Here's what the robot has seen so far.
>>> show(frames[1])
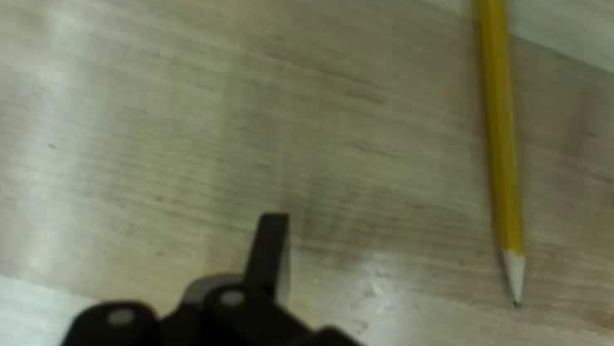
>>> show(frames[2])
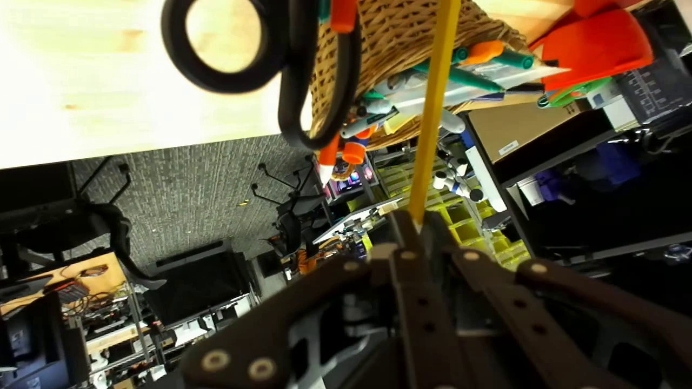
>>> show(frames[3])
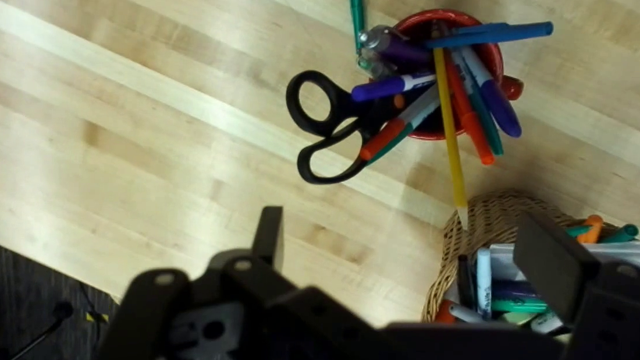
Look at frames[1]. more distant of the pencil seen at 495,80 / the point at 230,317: the pencil seen at 495,80
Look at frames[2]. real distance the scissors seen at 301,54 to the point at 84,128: 33.5cm
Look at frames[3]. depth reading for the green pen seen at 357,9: 36.0cm
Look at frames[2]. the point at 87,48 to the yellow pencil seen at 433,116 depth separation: 14.1cm
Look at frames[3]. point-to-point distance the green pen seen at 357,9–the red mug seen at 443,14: 7.8cm
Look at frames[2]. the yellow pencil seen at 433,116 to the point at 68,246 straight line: 245.8cm
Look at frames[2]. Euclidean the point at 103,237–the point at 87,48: 263.9cm
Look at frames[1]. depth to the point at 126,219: 17.0cm
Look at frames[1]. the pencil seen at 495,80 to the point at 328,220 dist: 6.1cm
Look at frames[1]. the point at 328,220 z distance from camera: 17.4cm
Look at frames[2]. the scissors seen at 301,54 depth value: 13.9cm
